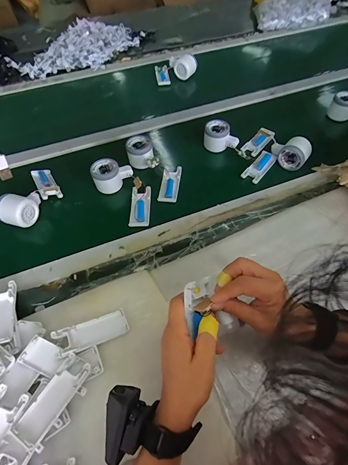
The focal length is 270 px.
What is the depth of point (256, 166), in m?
0.608
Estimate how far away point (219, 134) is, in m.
0.624
